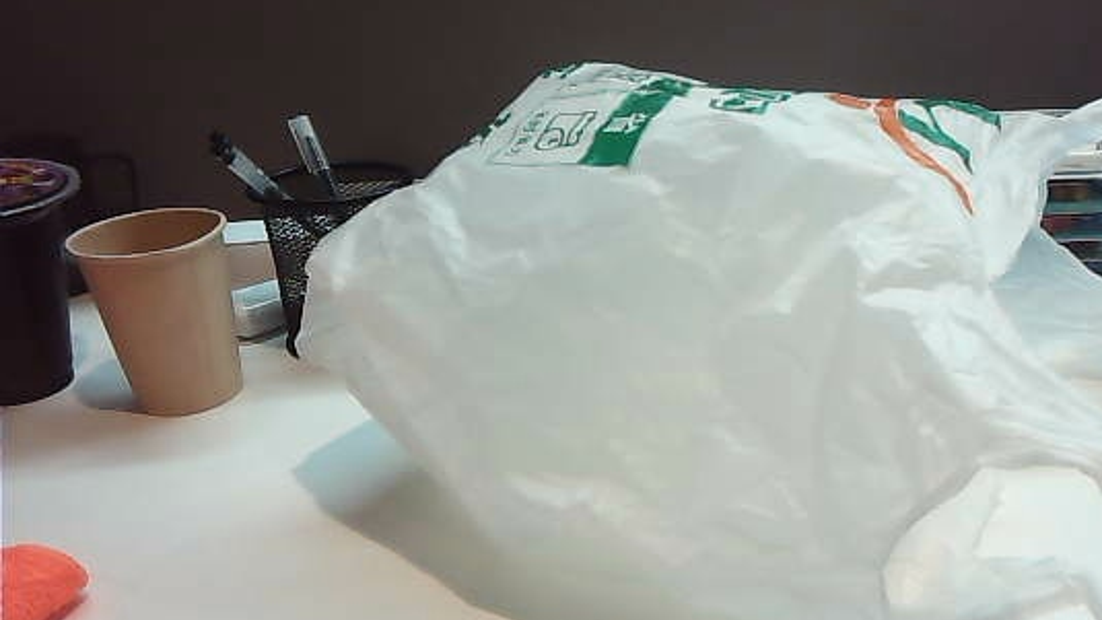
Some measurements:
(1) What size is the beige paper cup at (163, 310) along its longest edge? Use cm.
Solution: It's about 11.3 cm long.
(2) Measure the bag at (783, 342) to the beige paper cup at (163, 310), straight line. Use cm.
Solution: Roughly 33.5 cm in a straight line.
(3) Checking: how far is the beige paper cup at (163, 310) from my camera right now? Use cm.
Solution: About 46.7 cm.
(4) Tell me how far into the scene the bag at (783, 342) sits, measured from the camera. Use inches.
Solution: Somewhere near 11.8 in.
